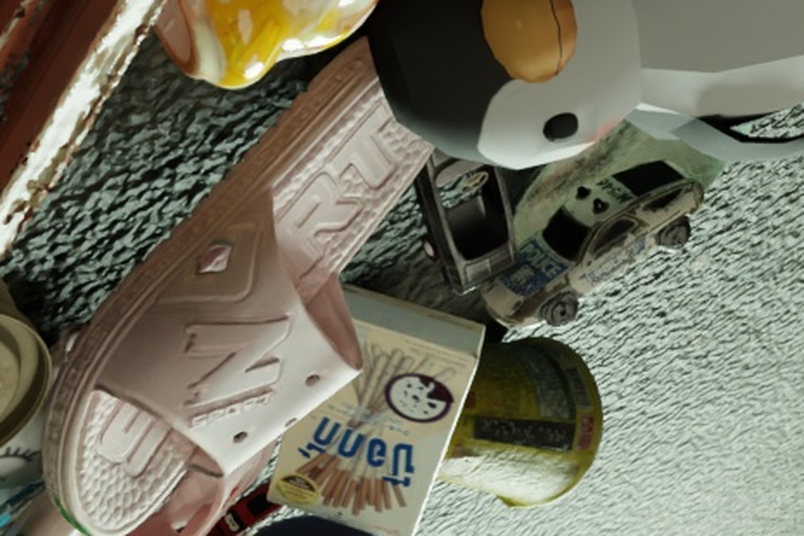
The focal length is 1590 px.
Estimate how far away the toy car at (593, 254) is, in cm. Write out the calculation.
Edges: (491, 318), (693, 179)
True size ~ 11.4 cm
Size in pixels = sqrt((693 - 491)**2 + (318 - 179)**2) = 245 px
Depth = focal length * true size / size in pixels = 1590 * 11.4 / 245 = 74.0 cm
